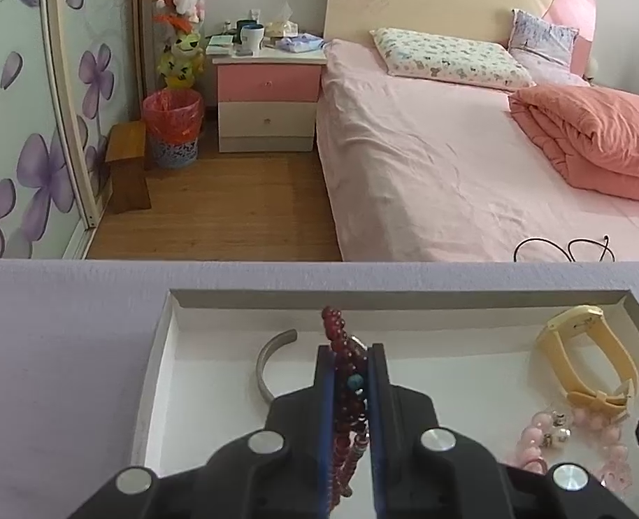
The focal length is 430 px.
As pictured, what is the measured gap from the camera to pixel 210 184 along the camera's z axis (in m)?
1.674

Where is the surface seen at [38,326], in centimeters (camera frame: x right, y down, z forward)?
(-19.1, 4.6, 24.2)

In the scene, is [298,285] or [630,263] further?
[630,263]

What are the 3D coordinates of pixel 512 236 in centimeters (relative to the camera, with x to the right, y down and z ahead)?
(41.4, -5.0, 85.9)

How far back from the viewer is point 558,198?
1.013 m

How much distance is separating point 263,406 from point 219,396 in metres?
0.025

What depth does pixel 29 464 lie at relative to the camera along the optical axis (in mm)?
174

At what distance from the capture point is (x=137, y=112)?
186.8cm

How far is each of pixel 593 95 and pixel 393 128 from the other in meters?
0.681

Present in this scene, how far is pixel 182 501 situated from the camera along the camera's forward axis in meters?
0.063

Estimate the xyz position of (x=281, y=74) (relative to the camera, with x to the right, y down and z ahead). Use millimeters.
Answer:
(-165, -757, 1648)

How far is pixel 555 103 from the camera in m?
1.144

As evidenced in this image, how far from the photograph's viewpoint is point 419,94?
1.421 meters

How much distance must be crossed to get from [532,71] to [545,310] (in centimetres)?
188.9

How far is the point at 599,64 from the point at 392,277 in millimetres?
2625

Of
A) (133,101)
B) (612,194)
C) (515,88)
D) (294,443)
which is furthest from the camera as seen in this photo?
(133,101)

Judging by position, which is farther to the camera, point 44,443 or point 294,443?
point 44,443

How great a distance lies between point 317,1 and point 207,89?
0.655 m

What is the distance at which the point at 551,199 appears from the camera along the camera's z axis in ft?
3.287

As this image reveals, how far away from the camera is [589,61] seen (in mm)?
1905

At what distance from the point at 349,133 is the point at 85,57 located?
3.161 ft

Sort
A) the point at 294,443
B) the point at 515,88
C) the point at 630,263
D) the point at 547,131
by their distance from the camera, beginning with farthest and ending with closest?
the point at 515,88 → the point at 547,131 → the point at 630,263 → the point at 294,443

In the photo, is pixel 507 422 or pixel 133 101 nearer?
pixel 507 422
